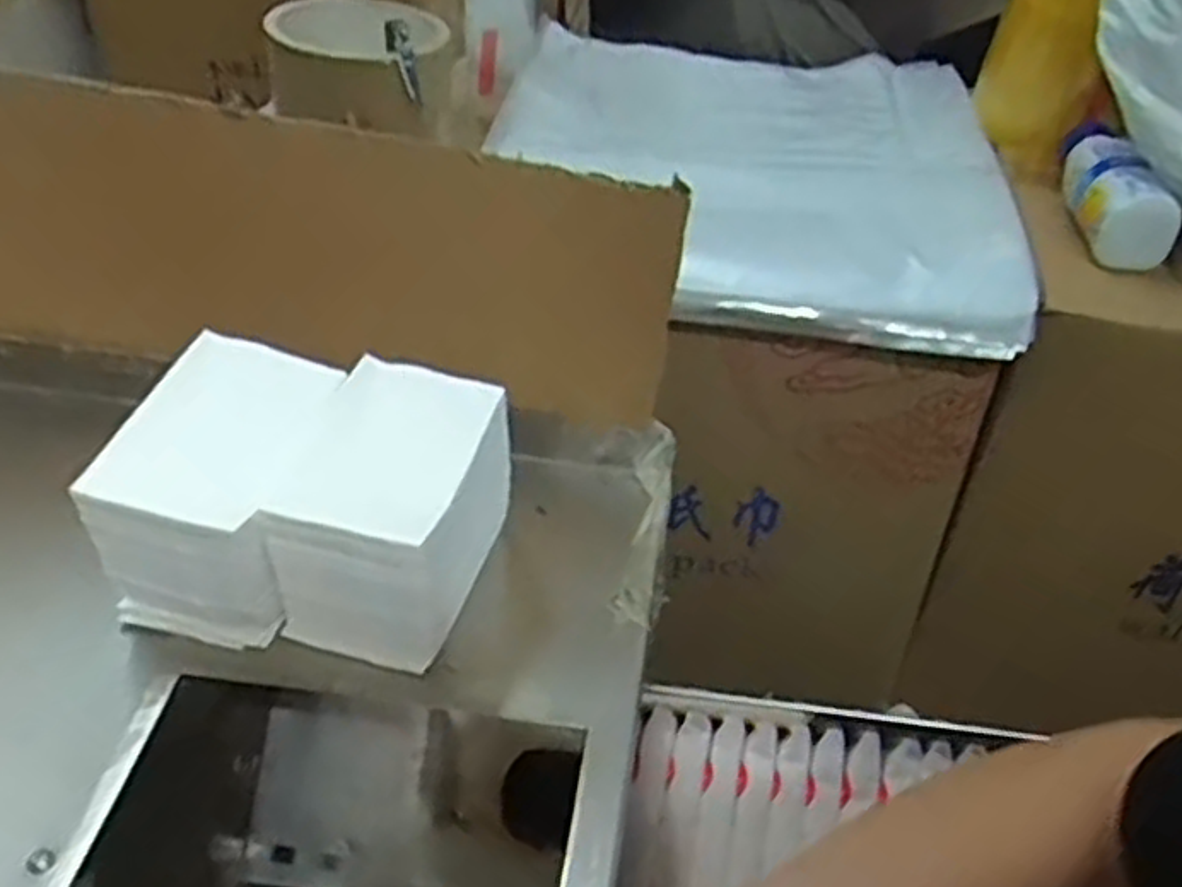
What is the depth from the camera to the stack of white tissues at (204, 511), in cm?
45.6
